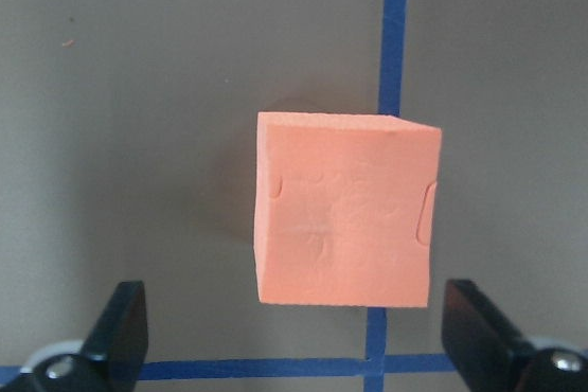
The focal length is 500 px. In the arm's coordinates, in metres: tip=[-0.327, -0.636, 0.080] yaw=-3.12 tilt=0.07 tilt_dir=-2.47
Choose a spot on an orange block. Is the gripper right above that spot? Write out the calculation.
Orange block: at (346, 183)
Going straight down, the gripper lands at: (290, 284)
Gap right in the picture ≈ 0.019 m
Gap up in the picture ≈ 0.035 m
Picture right, in the arm's axes = (cos(yaw), sin(yaw)) = (cos(-3.12), sin(-3.12)) = (-1.000, -0.022)
Picture up, in the arm's axes = (-sin(yaw), cos(yaw)) = (0.022, -1.000)
Move = gap right × picture right + gap up × picture up = 0.019 × (-1.000, -0.022) + 0.035 × (0.022, -1.000) = (-0.018, -0.035) m
Target = tip + move = (-0.327, -0.636) + (-0.018, -0.035) = (-0.345, -0.671) m
Distance to move = √((-0.018)² + (-0.035)²) = 0.039 m
Lined up (within 0.02 m)? 0.039 ≥ 0.02, so no
